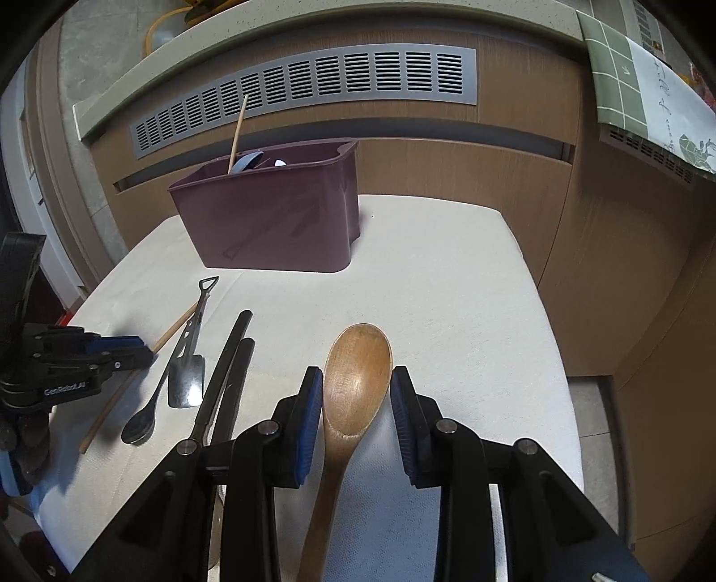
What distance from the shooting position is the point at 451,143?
295 mm

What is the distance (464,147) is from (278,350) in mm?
322

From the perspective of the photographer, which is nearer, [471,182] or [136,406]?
[136,406]

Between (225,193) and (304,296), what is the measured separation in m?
0.116

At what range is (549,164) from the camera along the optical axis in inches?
10.61

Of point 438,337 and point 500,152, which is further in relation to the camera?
point 500,152

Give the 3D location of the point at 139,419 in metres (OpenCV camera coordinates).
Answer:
(-0.163, 0.088, 0.146)

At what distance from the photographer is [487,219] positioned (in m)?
0.311

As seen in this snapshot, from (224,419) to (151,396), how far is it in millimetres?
79

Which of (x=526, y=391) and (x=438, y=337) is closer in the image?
(x=526, y=391)

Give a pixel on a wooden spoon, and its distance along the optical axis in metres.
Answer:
(358,371), 0.131 metres

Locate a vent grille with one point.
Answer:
[313,85]

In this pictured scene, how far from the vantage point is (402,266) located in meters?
0.252

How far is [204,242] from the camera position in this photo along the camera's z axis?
0.257 m

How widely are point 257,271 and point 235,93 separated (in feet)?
0.920

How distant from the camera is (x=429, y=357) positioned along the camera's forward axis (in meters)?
0.176

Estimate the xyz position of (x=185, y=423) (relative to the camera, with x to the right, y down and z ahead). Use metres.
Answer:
(-0.116, 0.082, 0.149)

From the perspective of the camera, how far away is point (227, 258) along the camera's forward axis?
0.268 metres

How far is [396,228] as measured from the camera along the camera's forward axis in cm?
30.2

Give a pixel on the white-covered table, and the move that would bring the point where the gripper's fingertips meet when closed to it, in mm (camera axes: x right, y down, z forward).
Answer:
(447, 268), offset (84, -69, 115)

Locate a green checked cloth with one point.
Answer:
[627,80]
